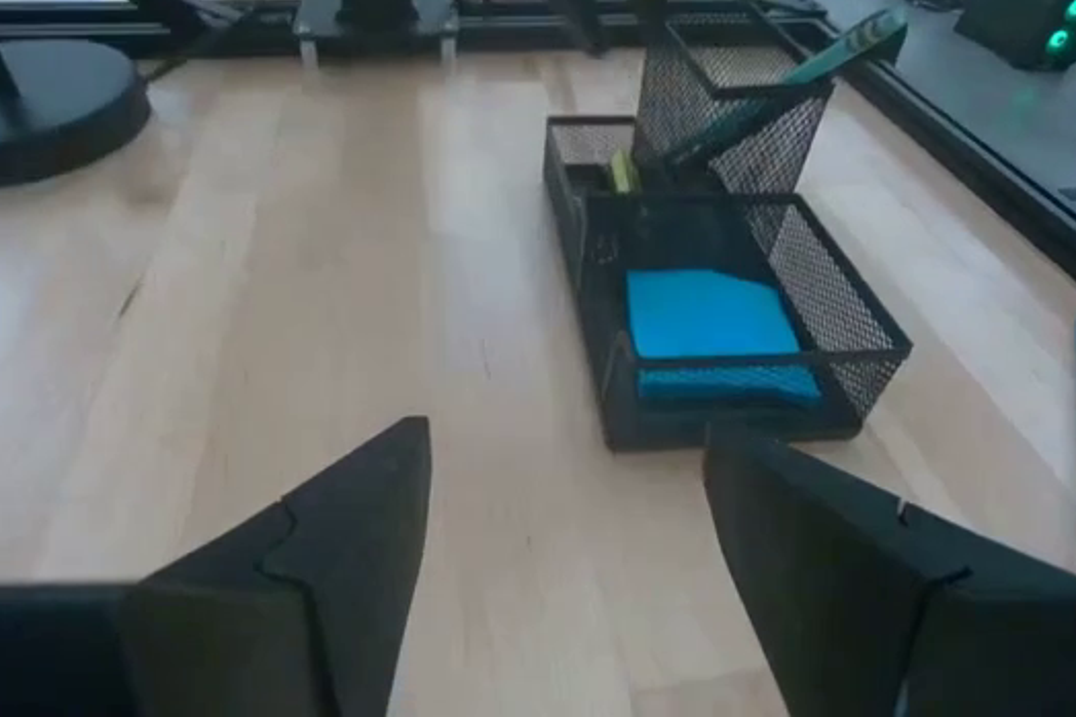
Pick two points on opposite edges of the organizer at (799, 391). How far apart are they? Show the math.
Actual span ≈ 12.2 cm
Opposite edges: (569, 285), (852, 268)
Span in the image = √((852 - 569)² + (285 - 268)²) = 284 px
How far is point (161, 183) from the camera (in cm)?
39.5
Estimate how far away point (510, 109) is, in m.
0.47
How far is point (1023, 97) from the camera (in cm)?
247.0
